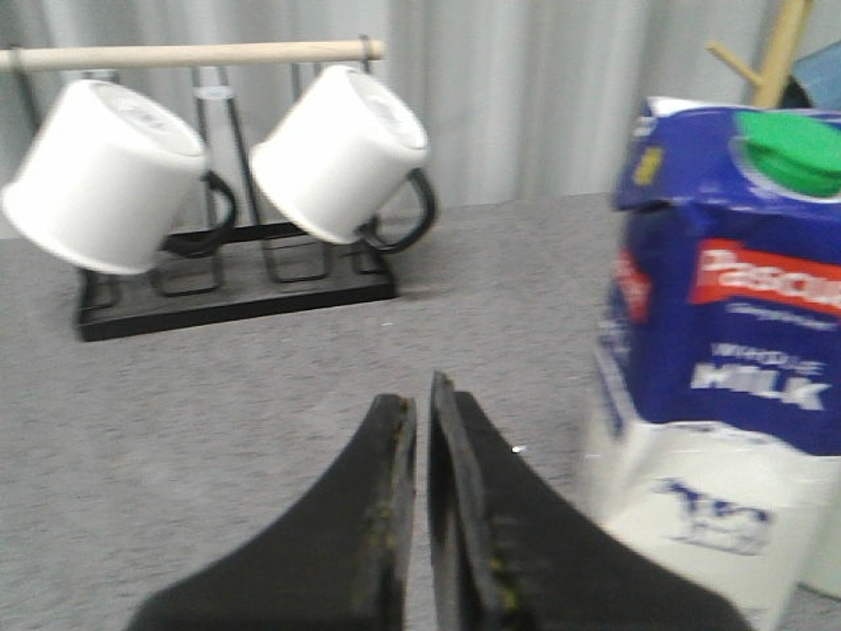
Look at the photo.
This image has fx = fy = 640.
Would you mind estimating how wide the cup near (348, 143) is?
119 mm
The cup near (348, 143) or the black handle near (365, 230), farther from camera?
the black handle
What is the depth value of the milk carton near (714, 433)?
208 mm
